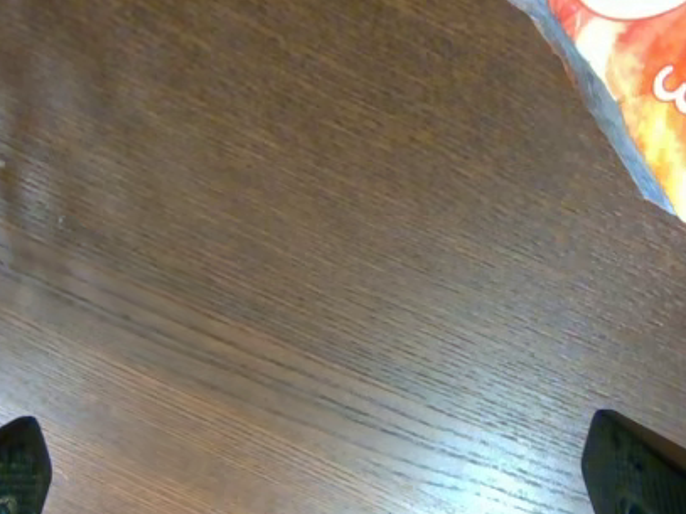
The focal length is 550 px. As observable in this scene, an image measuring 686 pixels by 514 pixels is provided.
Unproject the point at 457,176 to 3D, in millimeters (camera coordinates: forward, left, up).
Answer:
(167, -34, 25)

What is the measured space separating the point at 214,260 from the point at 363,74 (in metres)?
0.078

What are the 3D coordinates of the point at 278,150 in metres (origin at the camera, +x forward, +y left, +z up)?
(0.170, 0.020, 0.033)

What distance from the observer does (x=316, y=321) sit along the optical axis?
190mm

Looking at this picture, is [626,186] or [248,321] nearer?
[626,186]

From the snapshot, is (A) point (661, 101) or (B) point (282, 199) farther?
(B) point (282, 199)

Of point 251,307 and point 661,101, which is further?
point 251,307

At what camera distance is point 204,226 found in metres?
0.181

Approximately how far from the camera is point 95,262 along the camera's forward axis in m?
0.190

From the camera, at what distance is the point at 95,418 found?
21.6 centimetres

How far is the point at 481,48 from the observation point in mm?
153

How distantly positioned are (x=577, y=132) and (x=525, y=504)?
0.139m

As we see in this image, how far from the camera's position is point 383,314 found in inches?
7.33

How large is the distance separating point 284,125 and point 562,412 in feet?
0.445

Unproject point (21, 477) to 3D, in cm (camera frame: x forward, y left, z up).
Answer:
(8.5, 5.2, -3.5)

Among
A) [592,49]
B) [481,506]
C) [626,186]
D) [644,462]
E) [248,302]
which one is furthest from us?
[481,506]

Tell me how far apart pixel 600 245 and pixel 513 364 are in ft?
0.160

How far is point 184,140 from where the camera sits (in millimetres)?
171

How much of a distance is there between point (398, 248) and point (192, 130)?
75mm

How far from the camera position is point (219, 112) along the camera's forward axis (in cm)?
16.7

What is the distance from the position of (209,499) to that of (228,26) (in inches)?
7.19

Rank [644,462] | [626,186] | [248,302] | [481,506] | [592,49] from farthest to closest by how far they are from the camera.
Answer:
[481,506], [248,302], [626,186], [592,49], [644,462]

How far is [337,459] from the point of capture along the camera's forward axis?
0.211 m
